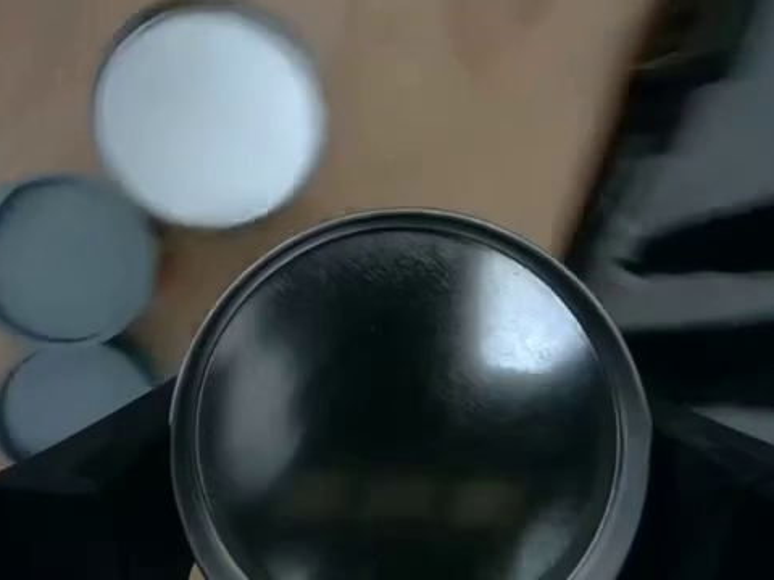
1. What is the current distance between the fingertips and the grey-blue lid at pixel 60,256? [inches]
About 6 inches.
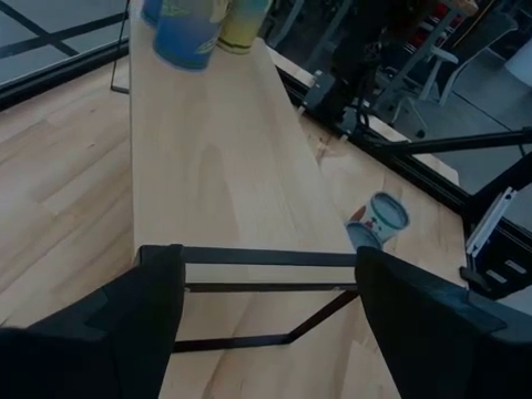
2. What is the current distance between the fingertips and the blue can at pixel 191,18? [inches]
About 13 inches.
